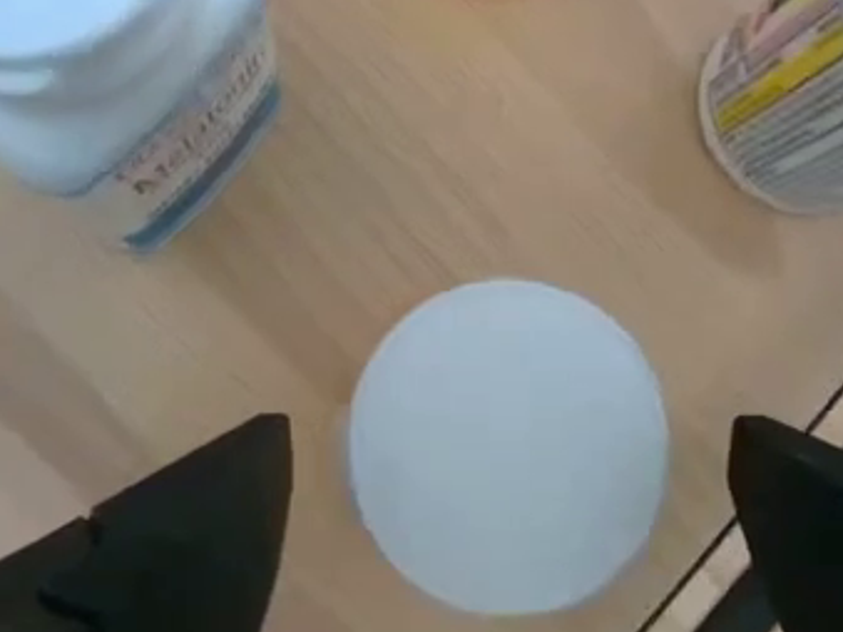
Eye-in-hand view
> Suppose a calibration error shifted a marker from the white bottle at [53, 3] to the white cap at [508, 389]. In which direction is the shift, left or right?
right
> Suppose a fan blew on the white bottle at [53, 3] from the side that faces the centre of the picture. Which way would it get pushed, right or left?
left
